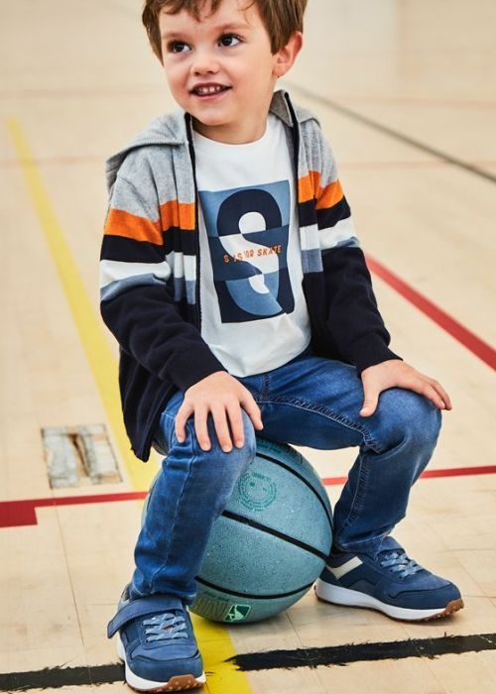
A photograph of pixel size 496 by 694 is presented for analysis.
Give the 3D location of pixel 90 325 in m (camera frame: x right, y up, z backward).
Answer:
(-0.57, 0.08, -4.92)

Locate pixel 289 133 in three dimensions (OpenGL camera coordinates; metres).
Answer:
(0.08, 0.44, -2.76)

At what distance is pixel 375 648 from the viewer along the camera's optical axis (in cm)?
266

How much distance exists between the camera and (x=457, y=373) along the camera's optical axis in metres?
4.34

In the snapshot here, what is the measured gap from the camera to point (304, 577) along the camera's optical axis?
2.70m

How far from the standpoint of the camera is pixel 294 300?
273cm

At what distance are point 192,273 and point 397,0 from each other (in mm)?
15173

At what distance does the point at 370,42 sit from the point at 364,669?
37.7 ft

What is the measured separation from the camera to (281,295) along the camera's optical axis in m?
2.69

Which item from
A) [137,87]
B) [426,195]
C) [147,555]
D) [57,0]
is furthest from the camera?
[57,0]

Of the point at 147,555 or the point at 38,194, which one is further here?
the point at 38,194

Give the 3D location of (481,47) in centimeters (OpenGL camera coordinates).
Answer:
(220, 283, -1269)

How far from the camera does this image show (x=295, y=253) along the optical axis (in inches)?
108

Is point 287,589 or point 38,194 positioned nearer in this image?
point 287,589

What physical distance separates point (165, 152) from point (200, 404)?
540 mm

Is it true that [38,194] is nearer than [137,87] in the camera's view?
Yes

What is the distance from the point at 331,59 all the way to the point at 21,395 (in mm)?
8738

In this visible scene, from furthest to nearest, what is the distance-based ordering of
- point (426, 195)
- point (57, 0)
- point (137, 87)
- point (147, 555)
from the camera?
point (57, 0)
point (137, 87)
point (426, 195)
point (147, 555)

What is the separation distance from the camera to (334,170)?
2803mm

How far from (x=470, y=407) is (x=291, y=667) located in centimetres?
163

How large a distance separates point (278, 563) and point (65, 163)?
557 cm

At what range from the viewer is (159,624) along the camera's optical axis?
2534mm

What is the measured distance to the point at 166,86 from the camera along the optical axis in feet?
34.6
